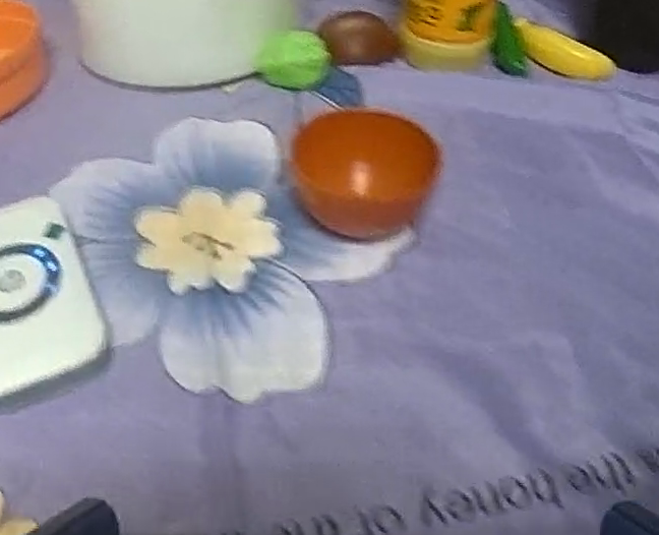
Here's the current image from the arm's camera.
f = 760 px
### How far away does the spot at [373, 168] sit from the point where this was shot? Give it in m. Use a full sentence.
The spot at [373, 168] appears at a camera distance of 0.33 meters.

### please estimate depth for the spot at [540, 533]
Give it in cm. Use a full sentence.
Relative to the camera, the spot at [540, 533] sits at a depth of 23 centimeters.

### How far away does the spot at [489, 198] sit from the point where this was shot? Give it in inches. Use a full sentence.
In this image, the depth of the spot at [489, 198] is roughly 14 inches.

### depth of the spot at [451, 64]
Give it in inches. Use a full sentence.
From the viewpoint of this photo, the spot at [451, 64] is 16 inches away.

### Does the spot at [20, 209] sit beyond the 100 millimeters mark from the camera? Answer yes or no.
yes

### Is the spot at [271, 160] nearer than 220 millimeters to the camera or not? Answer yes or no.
no

